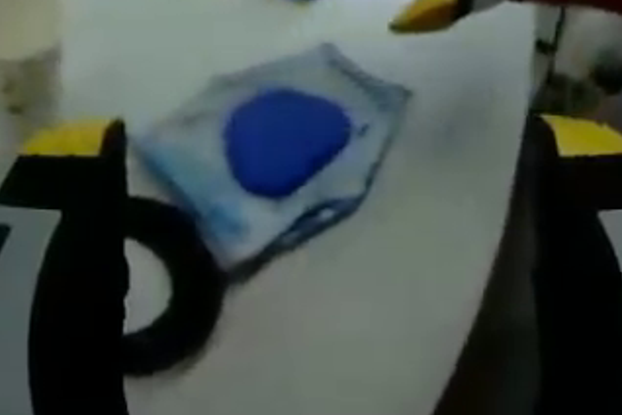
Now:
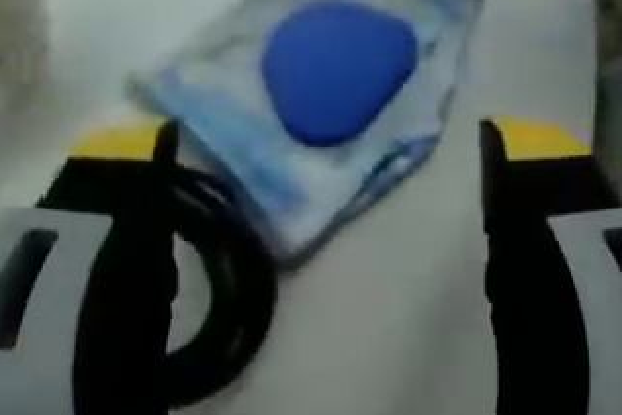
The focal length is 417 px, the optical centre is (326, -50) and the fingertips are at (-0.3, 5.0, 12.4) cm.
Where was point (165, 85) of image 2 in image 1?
[150, 143]
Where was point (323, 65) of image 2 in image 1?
[272, 138]
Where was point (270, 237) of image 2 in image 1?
[221, 256]
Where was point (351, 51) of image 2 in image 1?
[294, 129]
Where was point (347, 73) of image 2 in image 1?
[290, 145]
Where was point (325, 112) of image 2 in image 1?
[270, 172]
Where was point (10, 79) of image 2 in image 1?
[29, 125]
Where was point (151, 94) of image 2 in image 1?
[139, 148]
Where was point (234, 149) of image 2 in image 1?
[199, 193]
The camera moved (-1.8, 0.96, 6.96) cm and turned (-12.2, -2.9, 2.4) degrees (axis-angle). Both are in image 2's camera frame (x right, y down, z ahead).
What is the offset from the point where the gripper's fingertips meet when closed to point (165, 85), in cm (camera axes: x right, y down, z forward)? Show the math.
Same point in image 1: (150, 143)
Lens distortion: too large to triangulate
Depth by eye ≈ 17.2 cm
Right of the camera ≈ -7.3 cm
Down from the camera ≈ 6.1 cm
From the fingertips = (right, down, depth) - fingertips = (-7.3, 6.1, 17.2) - (-0.3, 5.0, 12.4) = (-7.0, 1.1, 4.8) cm
Is that point where the fingertips would close? no
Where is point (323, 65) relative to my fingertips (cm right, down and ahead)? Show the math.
Same point in image 1: (272, 138)
Lens distortion: too large to triangulate
Depth by eye ≈ 21.9 cm
Right of the camera ≈ -0.2 cm
Down from the camera ≈ 6.2 cm
From the fingertips = (right, down, depth) - fingertips = (-0.2, 6.2, 21.9) - (-0.3, 5.0, 12.4) = (0.1, 1.2, 9.5) cm
Is that point where the fingertips would close? no
